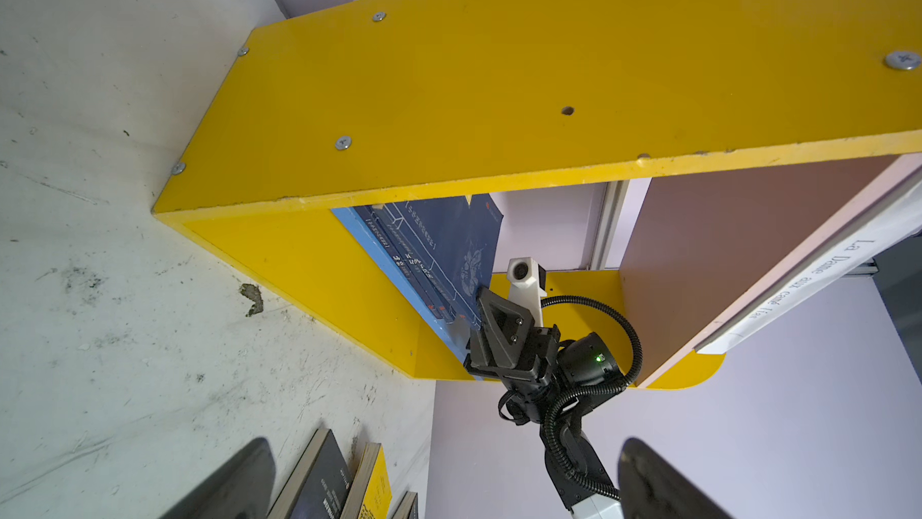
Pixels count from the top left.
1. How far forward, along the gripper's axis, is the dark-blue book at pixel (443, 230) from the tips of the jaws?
Approximately 19.6 centimeters.
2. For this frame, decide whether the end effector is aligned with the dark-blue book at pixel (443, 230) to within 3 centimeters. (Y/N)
Y.
